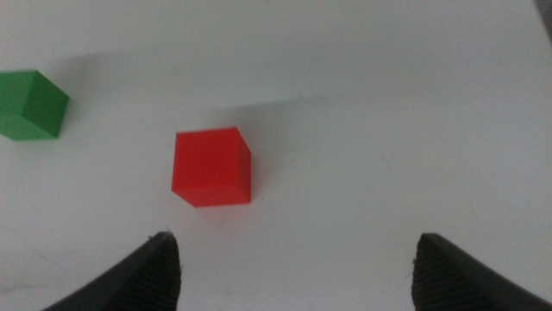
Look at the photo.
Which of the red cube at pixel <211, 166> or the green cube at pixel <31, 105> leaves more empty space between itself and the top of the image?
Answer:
the red cube
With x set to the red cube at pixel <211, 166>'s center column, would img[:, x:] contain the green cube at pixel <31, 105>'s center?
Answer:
no
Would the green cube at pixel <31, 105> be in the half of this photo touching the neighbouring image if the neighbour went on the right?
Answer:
no
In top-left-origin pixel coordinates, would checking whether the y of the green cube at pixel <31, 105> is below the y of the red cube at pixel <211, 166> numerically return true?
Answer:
yes
